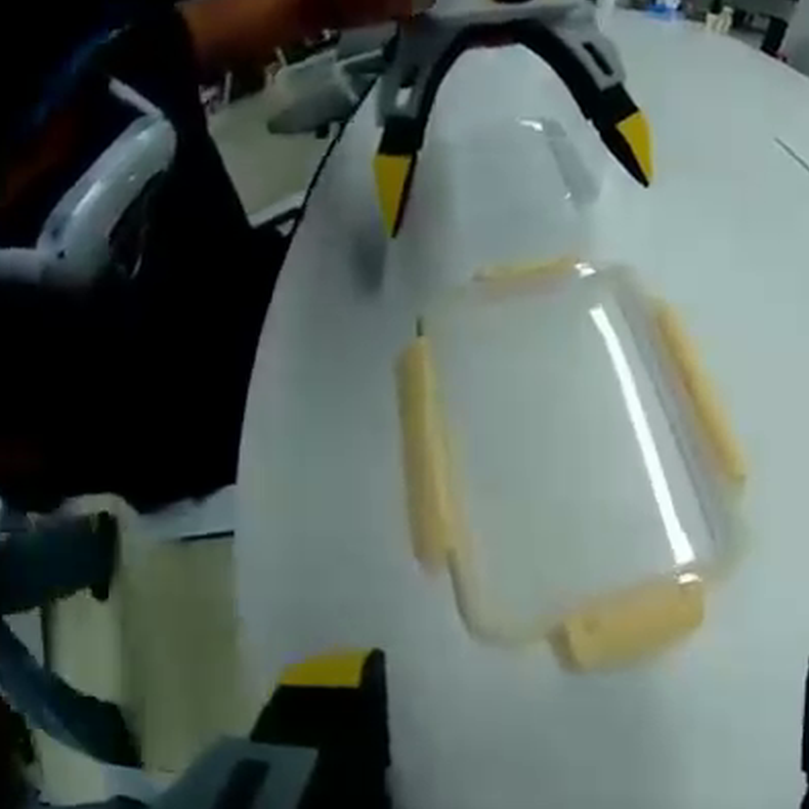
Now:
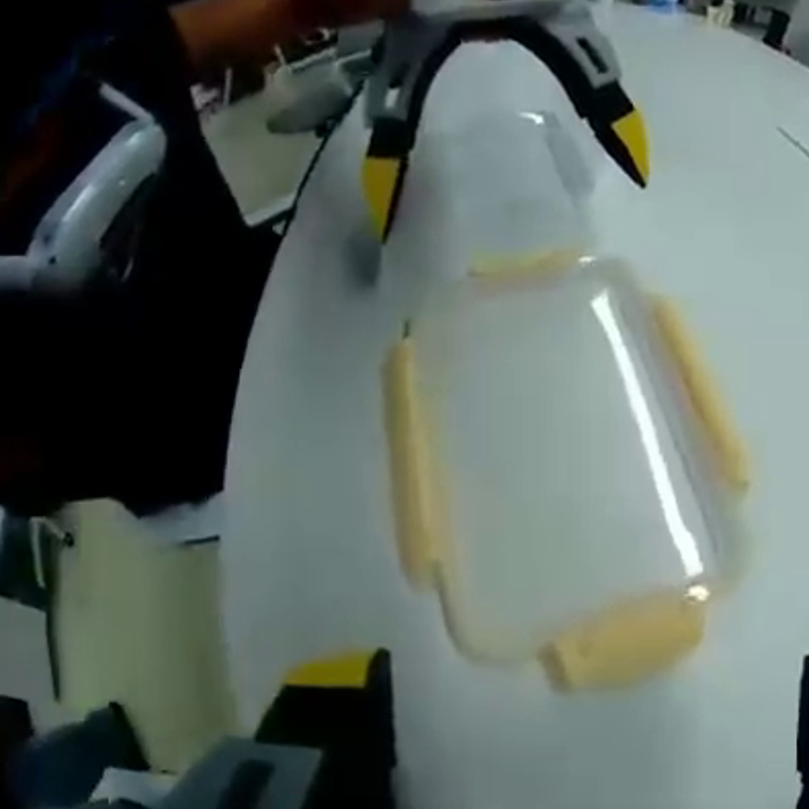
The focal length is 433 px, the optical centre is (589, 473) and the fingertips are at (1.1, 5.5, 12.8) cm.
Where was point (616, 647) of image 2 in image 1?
[620, 627]
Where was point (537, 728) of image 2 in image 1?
[545, 708]
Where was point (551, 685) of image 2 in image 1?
[560, 663]
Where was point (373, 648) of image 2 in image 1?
[368, 647]
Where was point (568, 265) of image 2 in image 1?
[572, 272]
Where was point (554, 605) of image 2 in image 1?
[560, 589]
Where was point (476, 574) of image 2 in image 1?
[487, 560]
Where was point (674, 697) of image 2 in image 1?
[675, 680]
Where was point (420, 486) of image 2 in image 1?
[434, 479]
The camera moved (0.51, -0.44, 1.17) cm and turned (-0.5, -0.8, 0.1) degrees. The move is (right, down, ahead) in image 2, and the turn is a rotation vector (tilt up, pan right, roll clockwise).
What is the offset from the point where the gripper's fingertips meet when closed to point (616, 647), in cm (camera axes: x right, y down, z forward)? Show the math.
Match in image 1: (620, 627)
Lens distortion: too large to triangulate
Estimated depth: about 17.3 cm
Right of the camera: about 1.1 cm
Down from the camera: about 7.4 cm
Offset = (right, down, depth) - fingertips = (1.1, 7.4, 17.3) - (1.1, 5.5, 12.8) = (0.0, 1.9, 4.5) cm
Between the fingers? no
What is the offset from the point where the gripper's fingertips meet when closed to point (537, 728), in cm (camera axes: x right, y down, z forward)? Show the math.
Match in image 1: (545, 708)
Lens distortion: too large to triangulate
Estimated depth: about 15.8 cm
Right of the camera: about -2.2 cm
Down from the camera: about 10.7 cm
Offset = (right, down, depth) - fingertips = (-2.2, 10.7, 15.8) - (1.1, 5.5, 12.8) = (-3.3, 5.2, 3.0) cm
Between the fingers? no
